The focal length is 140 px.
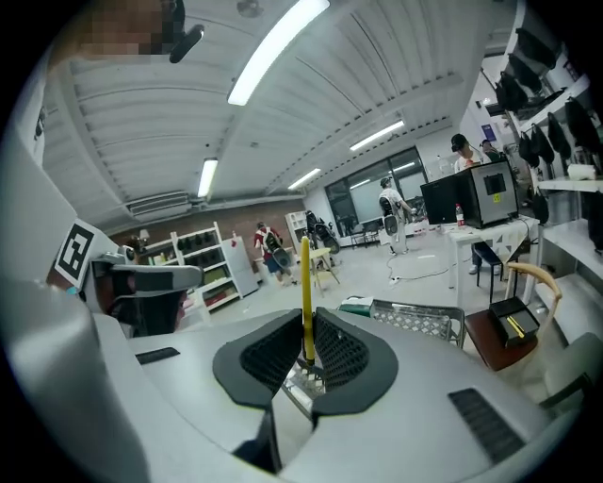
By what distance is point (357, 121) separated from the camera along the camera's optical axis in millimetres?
2159

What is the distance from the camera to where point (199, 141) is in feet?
5.14

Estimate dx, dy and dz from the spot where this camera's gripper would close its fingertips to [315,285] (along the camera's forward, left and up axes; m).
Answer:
(2.670, -0.151, -0.856)

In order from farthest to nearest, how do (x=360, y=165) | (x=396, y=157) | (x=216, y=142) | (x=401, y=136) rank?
(x=360, y=165) > (x=396, y=157) > (x=401, y=136) > (x=216, y=142)

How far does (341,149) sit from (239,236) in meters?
3.58

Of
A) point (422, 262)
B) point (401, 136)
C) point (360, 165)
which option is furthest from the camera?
point (360, 165)

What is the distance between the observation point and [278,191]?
476.3cm

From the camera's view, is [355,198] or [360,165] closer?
[360,165]

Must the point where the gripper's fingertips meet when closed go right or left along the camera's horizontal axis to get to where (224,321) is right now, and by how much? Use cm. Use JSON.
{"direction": "left", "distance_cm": 158.0}

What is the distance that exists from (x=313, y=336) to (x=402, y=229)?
10.656 feet

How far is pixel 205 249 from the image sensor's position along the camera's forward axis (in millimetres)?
2881

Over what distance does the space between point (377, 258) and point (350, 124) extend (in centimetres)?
290.8

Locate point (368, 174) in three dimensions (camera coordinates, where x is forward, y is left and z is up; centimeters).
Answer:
(424.0, -200.1, 217.1)

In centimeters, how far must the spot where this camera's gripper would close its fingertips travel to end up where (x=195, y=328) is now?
181.8

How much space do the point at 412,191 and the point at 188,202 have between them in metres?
5.88

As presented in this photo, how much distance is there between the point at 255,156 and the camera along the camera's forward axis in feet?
8.46

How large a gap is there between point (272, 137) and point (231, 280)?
335.1 centimetres

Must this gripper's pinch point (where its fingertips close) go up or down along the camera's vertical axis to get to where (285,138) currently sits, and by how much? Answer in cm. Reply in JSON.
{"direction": "up", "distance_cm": 196.0}

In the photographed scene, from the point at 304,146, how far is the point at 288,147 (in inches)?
14.99

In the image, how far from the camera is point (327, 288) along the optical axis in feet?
8.35

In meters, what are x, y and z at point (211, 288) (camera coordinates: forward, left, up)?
(2.834, 2.228, -1.112)

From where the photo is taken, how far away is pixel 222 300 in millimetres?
2947

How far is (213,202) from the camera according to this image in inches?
132.35

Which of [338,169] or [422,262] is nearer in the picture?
[422,262]

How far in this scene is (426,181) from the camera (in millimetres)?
3142

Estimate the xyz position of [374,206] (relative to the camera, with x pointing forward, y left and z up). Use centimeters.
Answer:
(441.6, -220.6, 112.6)

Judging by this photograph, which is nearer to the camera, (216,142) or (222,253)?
(216,142)
